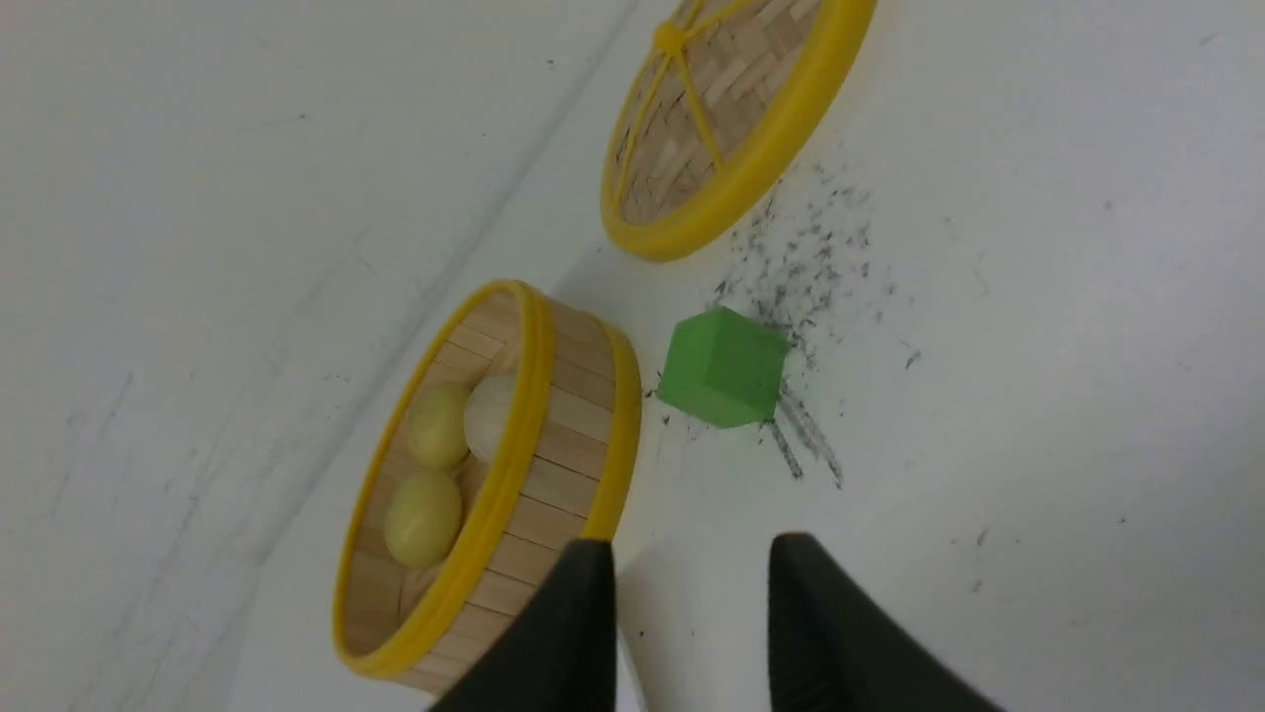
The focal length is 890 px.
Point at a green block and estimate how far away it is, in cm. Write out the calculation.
Pixel: (726, 352)
Opposite edges: (668, 353), (779, 382)
Apparent span = √((779 - 668)² + (382 - 353)²) = 115 px
True span ≈ 4.5 cm
Depth = focal length · true span / apparent span = 890 · 4.5 / 115 = 34.8 cm
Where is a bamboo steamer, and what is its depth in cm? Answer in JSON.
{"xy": [419, 619], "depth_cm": 39.5}
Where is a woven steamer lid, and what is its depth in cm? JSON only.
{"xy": [748, 62], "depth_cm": 42.9}
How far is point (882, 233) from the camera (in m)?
0.332
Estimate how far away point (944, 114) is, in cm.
32.9
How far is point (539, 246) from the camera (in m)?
0.683
